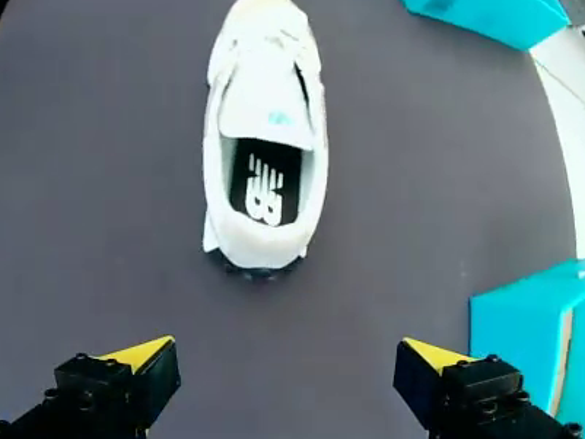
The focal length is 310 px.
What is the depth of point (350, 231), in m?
0.305
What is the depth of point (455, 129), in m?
0.341
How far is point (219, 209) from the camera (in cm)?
19.4
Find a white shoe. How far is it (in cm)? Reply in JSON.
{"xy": [266, 114], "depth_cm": 19.8}
